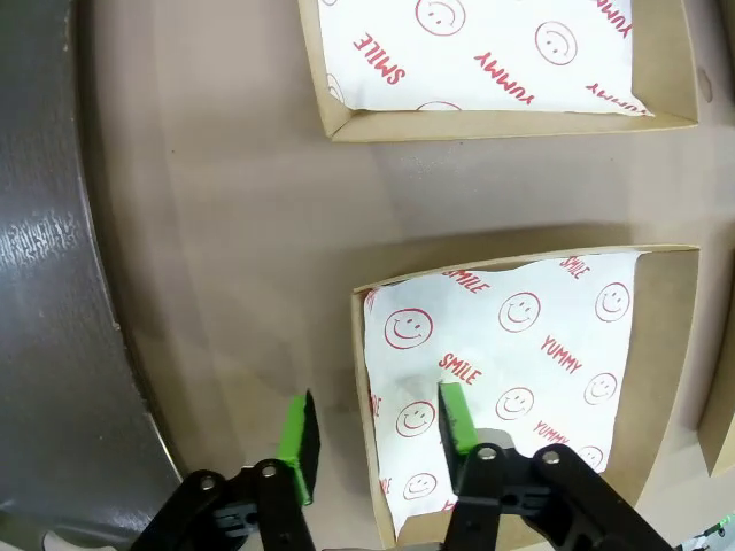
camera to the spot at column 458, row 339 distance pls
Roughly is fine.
approx. 6 in
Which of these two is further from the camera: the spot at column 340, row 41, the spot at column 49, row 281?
the spot at column 49, row 281
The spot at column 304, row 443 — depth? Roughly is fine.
approx. 5 in
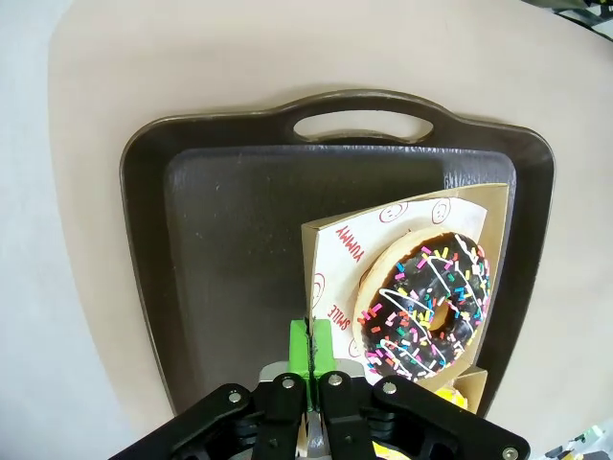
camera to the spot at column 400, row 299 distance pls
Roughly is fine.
approx. 6 in
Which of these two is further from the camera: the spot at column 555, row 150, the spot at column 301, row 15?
the spot at column 555, row 150
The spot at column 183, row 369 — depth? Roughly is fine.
approx. 10 in
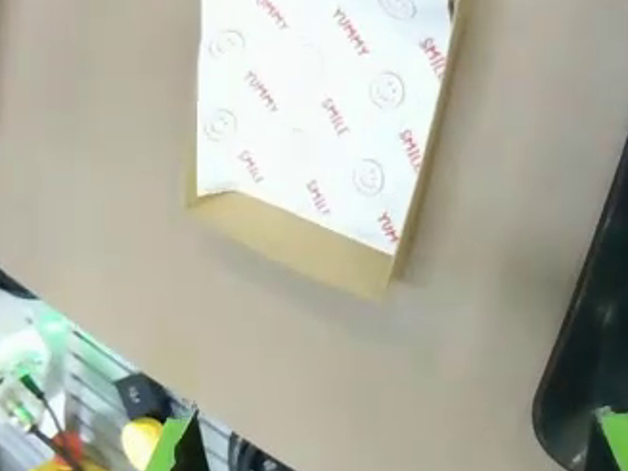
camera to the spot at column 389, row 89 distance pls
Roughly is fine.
approx. 13 in
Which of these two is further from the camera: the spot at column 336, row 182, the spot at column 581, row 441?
the spot at column 336, row 182
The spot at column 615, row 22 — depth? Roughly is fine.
approx. 10 in
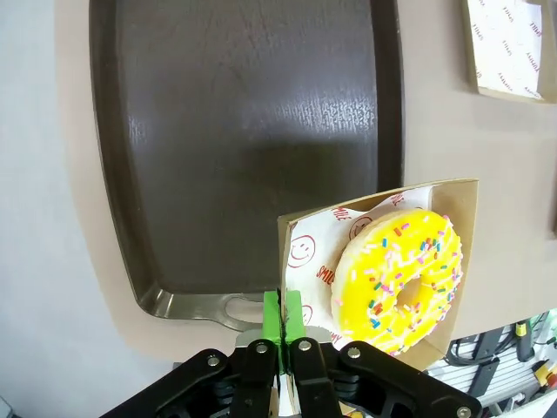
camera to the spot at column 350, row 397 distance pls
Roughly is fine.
approx. 4 in
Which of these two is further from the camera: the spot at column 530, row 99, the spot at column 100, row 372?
the spot at column 100, row 372
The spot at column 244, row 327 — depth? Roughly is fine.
approx. 13 in
